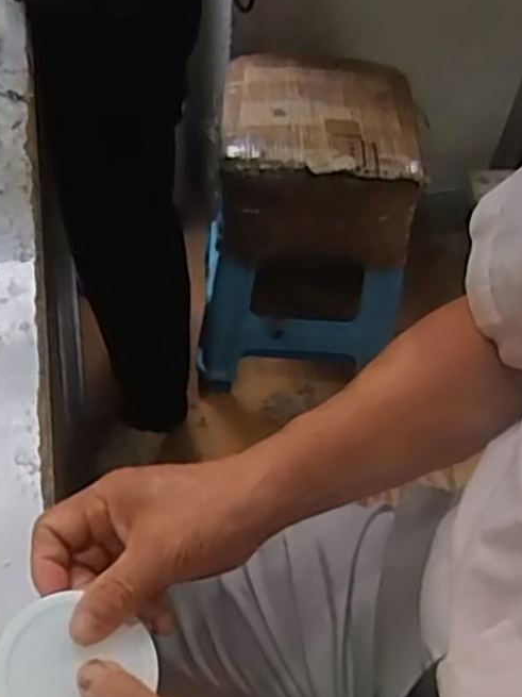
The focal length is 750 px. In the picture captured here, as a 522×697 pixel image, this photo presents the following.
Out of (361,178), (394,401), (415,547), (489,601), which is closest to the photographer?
(489,601)

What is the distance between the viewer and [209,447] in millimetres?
1386

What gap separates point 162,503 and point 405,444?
5.68 inches

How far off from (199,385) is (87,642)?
3.609ft

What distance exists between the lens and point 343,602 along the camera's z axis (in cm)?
52.4

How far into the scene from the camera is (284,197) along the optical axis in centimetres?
110.9

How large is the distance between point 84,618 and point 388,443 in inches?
7.22

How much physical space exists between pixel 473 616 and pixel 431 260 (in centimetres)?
159.9

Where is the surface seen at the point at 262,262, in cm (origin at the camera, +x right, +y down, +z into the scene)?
(0.2, -14.2, 122.9)

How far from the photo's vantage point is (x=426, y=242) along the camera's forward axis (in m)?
1.843

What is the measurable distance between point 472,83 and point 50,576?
1.313 m

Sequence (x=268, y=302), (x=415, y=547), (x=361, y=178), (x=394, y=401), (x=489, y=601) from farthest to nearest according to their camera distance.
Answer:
(x=268, y=302) > (x=361, y=178) > (x=415, y=547) > (x=394, y=401) > (x=489, y=601)

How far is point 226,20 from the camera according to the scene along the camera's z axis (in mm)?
1209

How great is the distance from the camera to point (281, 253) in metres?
1.213

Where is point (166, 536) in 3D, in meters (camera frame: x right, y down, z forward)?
(-0.044, 0.088, 0.354)

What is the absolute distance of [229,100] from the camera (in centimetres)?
114.5

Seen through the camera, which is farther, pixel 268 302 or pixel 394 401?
pixel 268 302

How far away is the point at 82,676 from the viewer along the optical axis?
32.8cm

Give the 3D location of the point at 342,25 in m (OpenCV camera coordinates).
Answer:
(0.139, -0.551, 1.269)

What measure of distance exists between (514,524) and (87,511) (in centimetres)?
20.0

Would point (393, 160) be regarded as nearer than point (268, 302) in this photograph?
Yes

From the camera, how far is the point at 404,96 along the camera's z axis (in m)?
1.176
